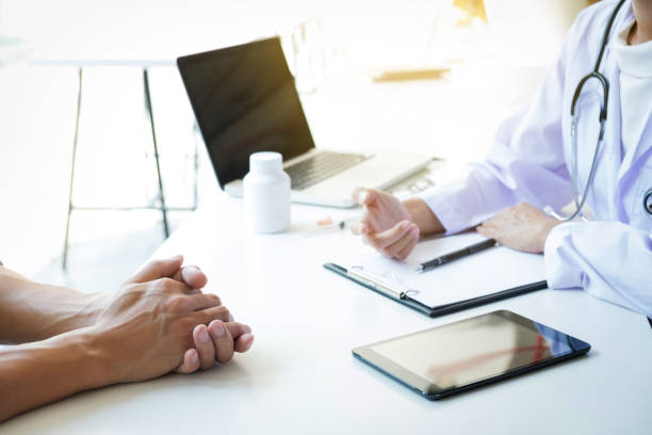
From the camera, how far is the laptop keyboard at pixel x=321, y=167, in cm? 148.4cm
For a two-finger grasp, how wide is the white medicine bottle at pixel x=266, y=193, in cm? 5.5cm
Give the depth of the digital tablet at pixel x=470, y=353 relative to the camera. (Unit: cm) 96.8cm
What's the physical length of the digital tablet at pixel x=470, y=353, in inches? 8.5in
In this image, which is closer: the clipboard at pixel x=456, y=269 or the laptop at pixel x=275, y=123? the clipboard
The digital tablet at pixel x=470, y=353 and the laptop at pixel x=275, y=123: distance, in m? 0.646m
